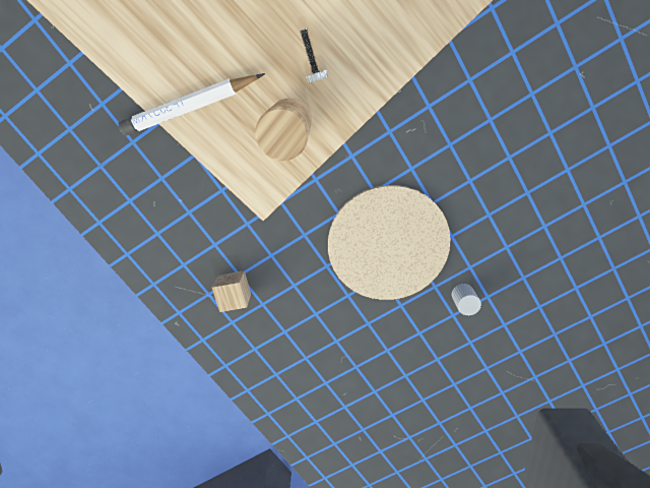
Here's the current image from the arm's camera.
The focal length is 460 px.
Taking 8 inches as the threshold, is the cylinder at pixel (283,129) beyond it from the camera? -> yes
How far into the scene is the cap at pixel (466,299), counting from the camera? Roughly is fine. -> 14 inches
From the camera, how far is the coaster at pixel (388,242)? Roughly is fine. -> 14 inches
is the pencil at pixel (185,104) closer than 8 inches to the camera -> no
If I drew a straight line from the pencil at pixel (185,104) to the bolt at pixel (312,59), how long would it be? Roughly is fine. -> 4 inches
